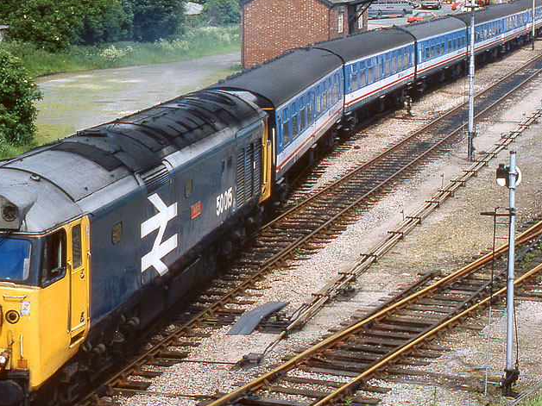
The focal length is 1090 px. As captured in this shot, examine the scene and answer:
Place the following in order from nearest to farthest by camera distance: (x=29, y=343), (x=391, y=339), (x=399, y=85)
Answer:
(x=29, y=343) < (x=391, y=339) < (x=399, y=85)

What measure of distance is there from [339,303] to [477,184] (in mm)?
12147

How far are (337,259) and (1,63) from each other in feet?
60.7

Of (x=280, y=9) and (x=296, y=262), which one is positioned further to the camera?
(x=280, y=9)

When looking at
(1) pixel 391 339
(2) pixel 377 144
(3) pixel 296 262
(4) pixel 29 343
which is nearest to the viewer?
(4) pixel 29 343

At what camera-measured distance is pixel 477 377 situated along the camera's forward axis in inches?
683

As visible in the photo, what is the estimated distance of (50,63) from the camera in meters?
64.8

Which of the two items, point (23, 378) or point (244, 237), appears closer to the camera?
point (23, 378)

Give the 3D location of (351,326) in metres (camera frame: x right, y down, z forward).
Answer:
(1.45, 2.22, 19.71)

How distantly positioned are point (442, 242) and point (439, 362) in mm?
8293

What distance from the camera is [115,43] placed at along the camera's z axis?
238 ft

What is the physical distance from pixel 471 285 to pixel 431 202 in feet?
24.9

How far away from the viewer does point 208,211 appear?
20369 mm

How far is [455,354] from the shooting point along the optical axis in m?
18.5

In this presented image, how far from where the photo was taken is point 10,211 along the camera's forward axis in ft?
43.9

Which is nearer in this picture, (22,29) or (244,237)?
(244,237)

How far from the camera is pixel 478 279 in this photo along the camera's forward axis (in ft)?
75.7

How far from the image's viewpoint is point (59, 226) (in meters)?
13.8

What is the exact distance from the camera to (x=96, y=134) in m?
17.7

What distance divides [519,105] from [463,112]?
3411 millimetres

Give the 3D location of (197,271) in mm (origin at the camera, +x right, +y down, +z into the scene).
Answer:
(-1412, 1320, 20925)

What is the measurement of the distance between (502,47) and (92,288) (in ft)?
189

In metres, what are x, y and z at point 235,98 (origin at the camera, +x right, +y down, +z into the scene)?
(-0.79, -2.30, 24.01)
